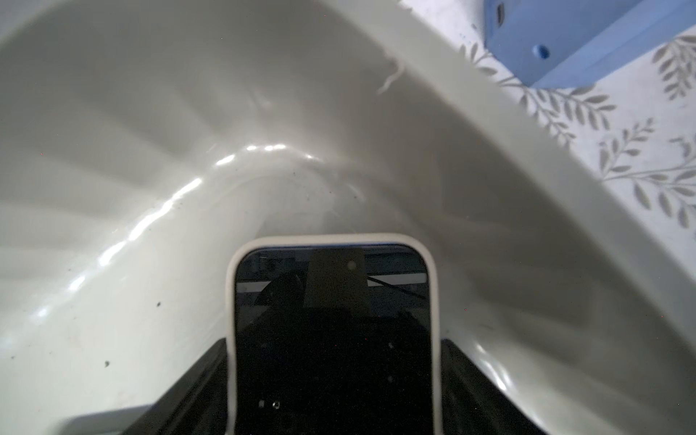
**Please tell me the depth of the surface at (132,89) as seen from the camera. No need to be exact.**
Approximately 3 in.

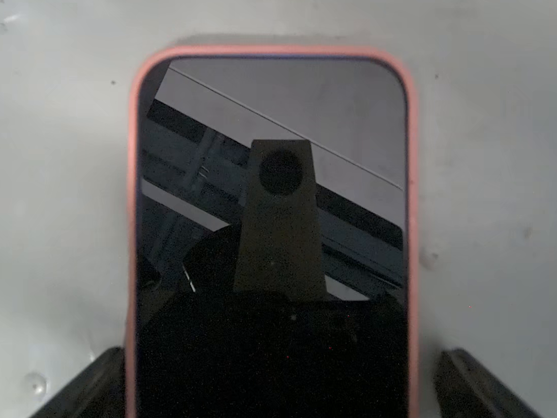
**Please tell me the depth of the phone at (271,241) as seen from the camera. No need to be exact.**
Approximately 4 in.

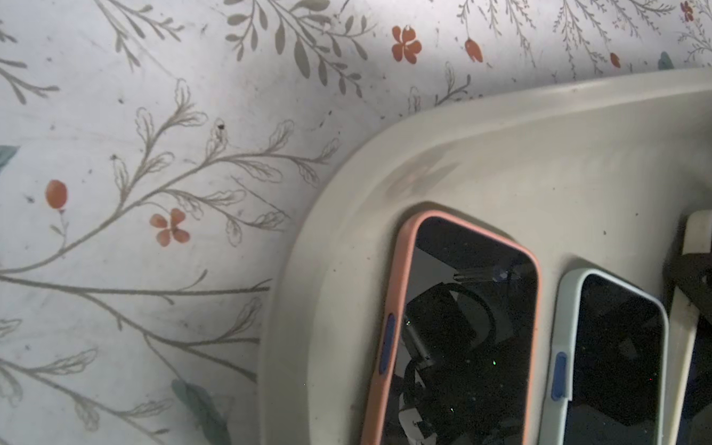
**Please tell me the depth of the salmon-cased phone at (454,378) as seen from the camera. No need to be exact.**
Approximately 5 in.

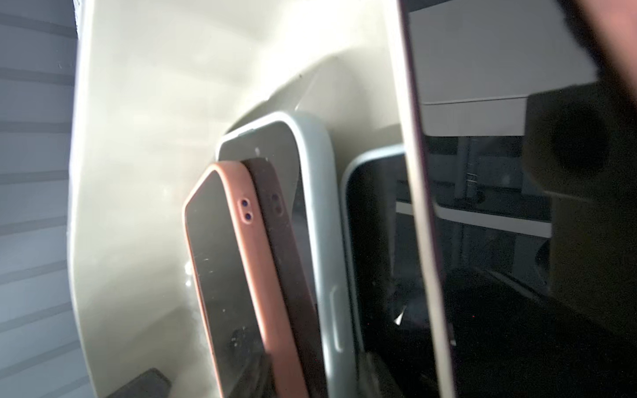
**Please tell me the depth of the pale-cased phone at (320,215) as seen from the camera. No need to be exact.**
Approximately 3 in.

